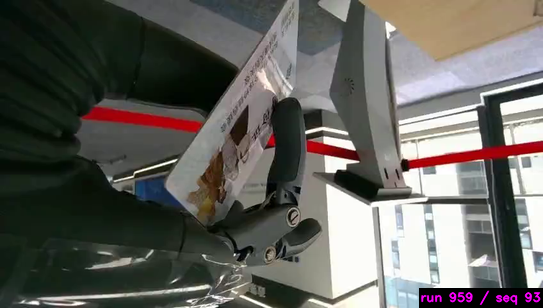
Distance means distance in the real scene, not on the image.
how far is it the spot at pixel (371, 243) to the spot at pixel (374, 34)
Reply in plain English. About 10.1 feet, straight-line.
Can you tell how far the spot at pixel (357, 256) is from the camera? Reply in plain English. Close to 11.3 feet.
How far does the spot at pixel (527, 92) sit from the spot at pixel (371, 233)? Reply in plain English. It's about 7.5 feet.
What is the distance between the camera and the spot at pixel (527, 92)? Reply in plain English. Somewhere near 8.9 feet.
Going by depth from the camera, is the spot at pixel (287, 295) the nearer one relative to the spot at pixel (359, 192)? No
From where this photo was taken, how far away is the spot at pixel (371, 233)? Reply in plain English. I'd say 12.2 feet.
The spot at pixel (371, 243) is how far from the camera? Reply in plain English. The spot at pixel (371, 243) sits about 12.1 feet away.
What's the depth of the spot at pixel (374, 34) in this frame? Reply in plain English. Close to 4.3 feet.
